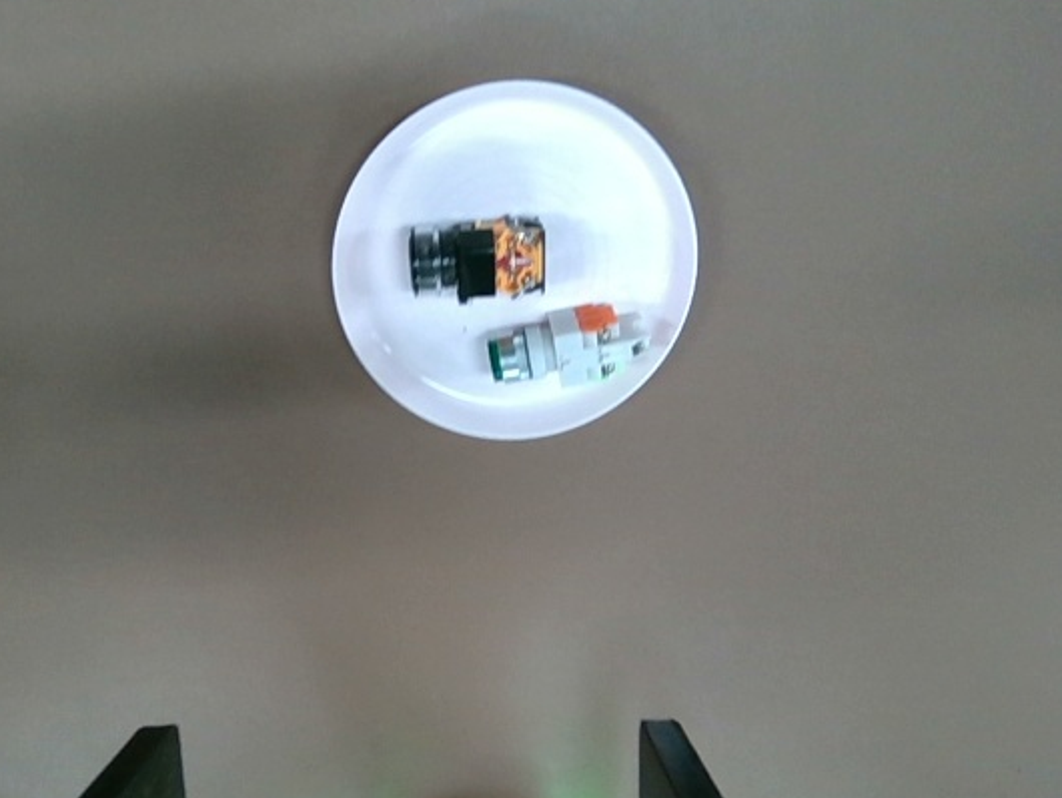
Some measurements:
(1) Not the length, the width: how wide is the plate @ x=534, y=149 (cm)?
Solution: 18.6
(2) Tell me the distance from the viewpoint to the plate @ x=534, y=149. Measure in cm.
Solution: 37.7
